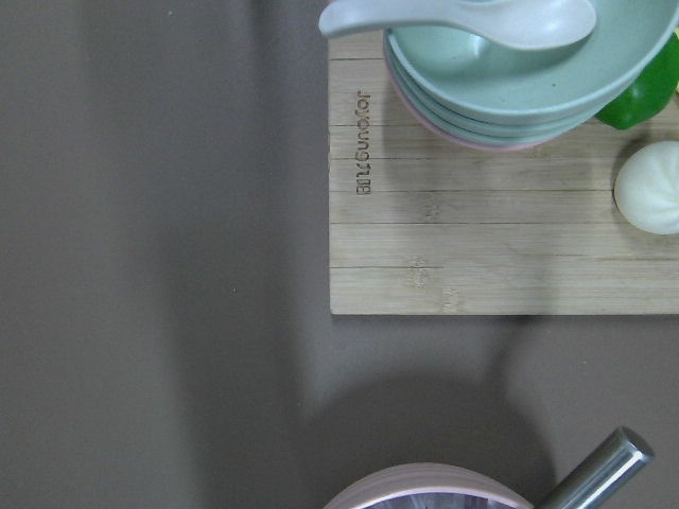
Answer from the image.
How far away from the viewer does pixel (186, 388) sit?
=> It's about 36.5 cm away.
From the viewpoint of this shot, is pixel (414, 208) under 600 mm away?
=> Yes.
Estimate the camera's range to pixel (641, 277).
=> That's 33.9 cm.
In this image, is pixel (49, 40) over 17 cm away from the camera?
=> Yes.
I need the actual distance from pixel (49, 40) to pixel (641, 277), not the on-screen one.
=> They're about 45.4 cm apart.
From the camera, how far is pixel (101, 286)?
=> The depth is 36.4 cm.
